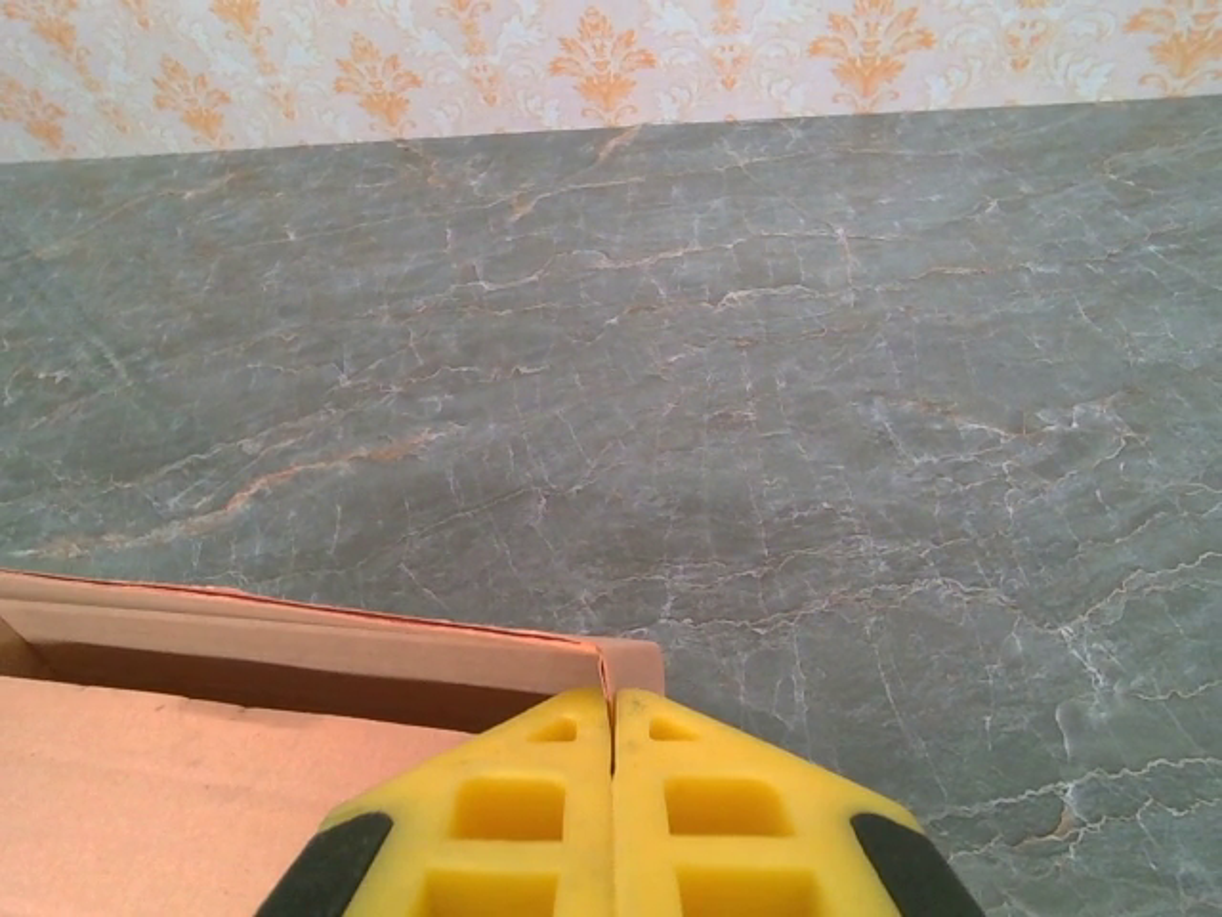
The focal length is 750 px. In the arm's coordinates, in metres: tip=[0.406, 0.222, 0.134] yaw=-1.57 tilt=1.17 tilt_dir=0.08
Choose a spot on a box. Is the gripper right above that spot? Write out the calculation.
Box: pixel (188, 726)
Where the gripper would land: (714, 904)
Error right in the image ≈ -0.081 m
Error up in the image ≈ 0.014 m
Image right, in the arm's axes = (cos(yaw), sin(yaw)) = (cos(-1.57), sin(-1.57)) = (0.001, -1.000)
Image up, in the arm's axes = (-sin(yaw), cos(yaw)) = (1.000, 0.001)
Move = error right × image right + error up × image up = -0.081 × (0.001, -1.000) + 0.014 × (1.000, 0.001) = (0.014, 0.081) m
Goal = tip + move = (0.406, 0.222) + (0.014, 0.081) = (0.420, 0.303) m
Distance to move = √(0.014² + 0.081²) = 0.082 m
Lined up (within 0.02 m)? 0.082 ≥ 0.02, so no
